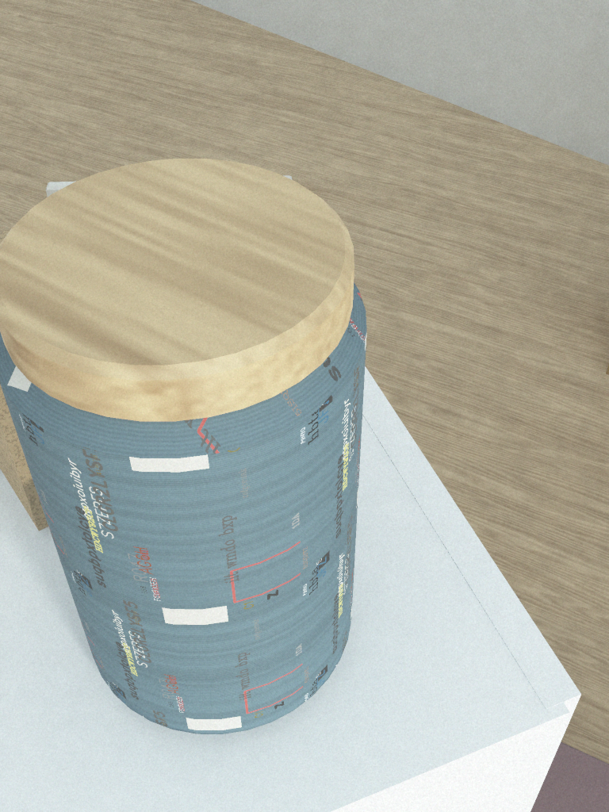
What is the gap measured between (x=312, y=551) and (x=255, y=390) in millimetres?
59

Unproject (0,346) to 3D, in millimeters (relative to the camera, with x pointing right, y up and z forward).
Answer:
(-67, 13, 200)

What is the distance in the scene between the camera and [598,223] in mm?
2949

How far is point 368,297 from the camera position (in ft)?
8.82

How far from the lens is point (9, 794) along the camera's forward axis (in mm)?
260

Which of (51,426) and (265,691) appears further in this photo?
(265,691)

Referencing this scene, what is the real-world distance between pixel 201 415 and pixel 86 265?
4.3 cm

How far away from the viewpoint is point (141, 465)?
18.1cm

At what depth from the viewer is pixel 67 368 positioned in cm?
17.2

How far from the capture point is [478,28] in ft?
10.71

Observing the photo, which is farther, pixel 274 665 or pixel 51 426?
pixel 274 665

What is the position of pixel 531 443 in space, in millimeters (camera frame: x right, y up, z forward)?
(566, -94, 2277)

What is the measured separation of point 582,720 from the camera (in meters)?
1.77

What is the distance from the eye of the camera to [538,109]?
3.27 m

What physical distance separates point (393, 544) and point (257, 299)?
0.523 ft

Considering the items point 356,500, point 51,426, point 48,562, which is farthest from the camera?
point 48,562

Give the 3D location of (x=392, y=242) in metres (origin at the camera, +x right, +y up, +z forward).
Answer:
(0.276, 0.517, 2.884)

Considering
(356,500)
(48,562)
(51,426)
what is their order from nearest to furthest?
(51,426) < (356,500) < (48,562)

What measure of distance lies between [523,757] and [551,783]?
21.43 inches

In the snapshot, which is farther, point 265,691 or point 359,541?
point 359,541

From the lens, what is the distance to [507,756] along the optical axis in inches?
11.07

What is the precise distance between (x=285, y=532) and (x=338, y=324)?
0.05 metres

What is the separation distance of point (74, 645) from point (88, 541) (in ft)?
0.32
